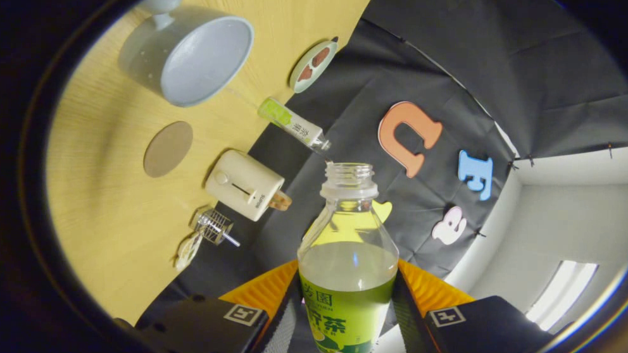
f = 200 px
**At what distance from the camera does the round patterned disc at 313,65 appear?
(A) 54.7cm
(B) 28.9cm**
A

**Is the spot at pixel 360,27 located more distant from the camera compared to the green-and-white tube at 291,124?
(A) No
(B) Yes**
B

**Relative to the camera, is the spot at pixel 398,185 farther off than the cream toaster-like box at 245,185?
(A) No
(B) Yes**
B

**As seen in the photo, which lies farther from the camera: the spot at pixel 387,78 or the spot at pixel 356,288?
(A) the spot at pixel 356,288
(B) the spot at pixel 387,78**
B

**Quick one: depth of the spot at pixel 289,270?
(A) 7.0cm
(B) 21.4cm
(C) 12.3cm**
C

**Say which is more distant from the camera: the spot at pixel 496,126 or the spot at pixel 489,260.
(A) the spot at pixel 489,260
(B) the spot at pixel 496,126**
A

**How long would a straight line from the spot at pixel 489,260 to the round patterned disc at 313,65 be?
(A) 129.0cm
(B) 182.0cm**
B

